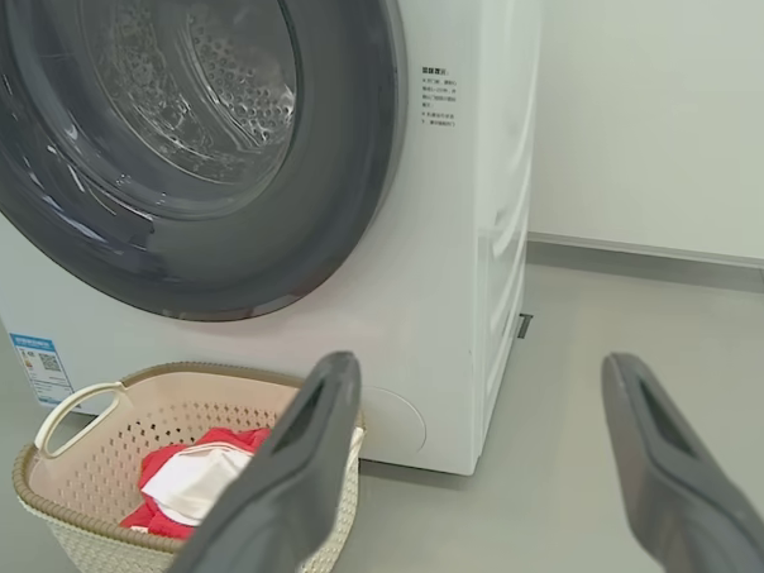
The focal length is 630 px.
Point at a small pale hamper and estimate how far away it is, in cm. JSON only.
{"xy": [184, 399], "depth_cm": 67.7}
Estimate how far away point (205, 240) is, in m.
0.571
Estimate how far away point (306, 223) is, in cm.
52.2
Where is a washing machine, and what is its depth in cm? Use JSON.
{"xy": [223, 38], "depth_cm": 51.1}
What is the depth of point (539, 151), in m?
1.075
